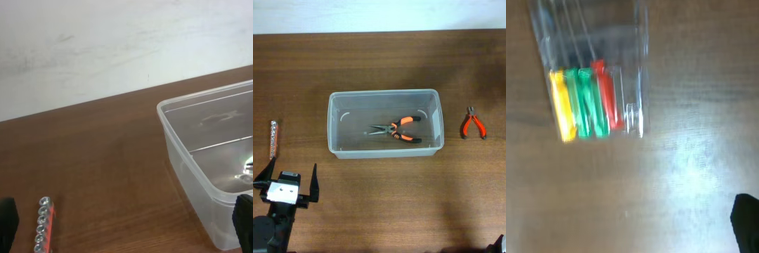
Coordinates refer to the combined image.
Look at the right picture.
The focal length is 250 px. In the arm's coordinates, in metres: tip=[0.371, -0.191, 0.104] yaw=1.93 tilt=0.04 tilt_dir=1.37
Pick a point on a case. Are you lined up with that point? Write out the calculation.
Case: pixel (589, 71)
Spot straight below the gripper: (609, 103)
Error right in the image ≈ -0.014 m
Error up in the image ≈ 0.026 m
Image right, in the arm's axes = (cos(yaw), sin(yaw)) = (cos(1.93), sin(1.93)) = (-0.352, 0.936)
Image up, in the arm's axes = (-sin(yaw), cos(yaw)) = (-0.936, -0.352)
Move = error right × image right + error up × image up = -0.014 × (-0.352, 0.936) + 0.026 × (-0.936, -0.352) = (-0.019, -0.022) m
New position = tip + move = (0.371, -0.191) + (-0.019, -0.022) = (0.352, -0.213) m
Length of the move = √((-0.019)² + (-0.022)²) = 0.029 m
Lined up (within 0.02 m)? 0.029 ≥ 0.02, so no
